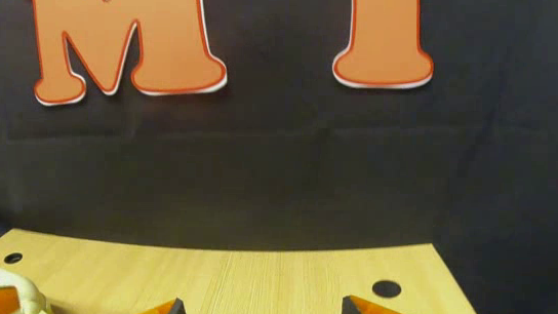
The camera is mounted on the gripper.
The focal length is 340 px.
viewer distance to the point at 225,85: 49 cm
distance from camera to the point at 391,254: 65 cm
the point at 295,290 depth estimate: 56 cm
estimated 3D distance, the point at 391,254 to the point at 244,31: 57 cm
